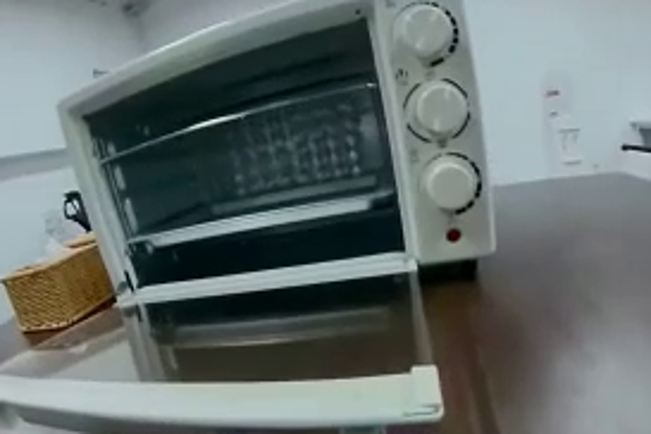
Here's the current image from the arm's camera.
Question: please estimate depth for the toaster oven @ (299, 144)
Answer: It's 21 inches away.

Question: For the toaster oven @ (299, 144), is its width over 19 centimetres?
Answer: Yep.

